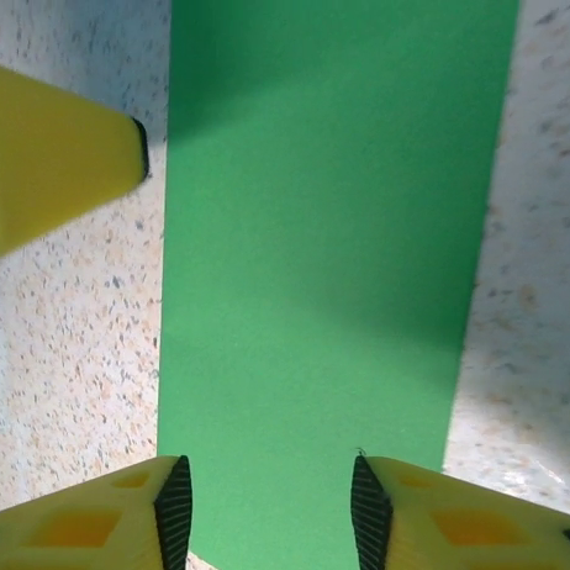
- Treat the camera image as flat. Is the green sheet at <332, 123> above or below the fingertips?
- Above
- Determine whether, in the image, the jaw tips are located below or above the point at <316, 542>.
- Above
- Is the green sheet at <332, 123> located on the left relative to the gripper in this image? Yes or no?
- No
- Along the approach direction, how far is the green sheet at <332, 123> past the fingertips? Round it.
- 0.06 m
